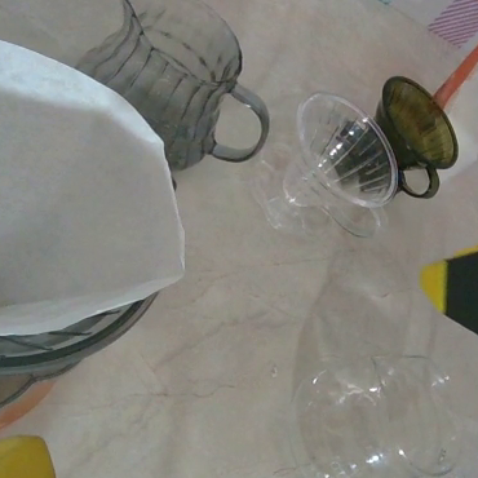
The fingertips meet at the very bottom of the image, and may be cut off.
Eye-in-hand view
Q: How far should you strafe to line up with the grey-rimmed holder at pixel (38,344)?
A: left by 7.4 centimeters
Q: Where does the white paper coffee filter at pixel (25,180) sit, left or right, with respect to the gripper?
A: left
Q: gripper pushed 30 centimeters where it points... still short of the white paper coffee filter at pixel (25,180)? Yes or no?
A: no
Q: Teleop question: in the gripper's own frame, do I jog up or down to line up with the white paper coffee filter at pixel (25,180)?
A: up
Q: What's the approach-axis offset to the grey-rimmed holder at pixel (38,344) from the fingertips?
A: 5.0 centimeters
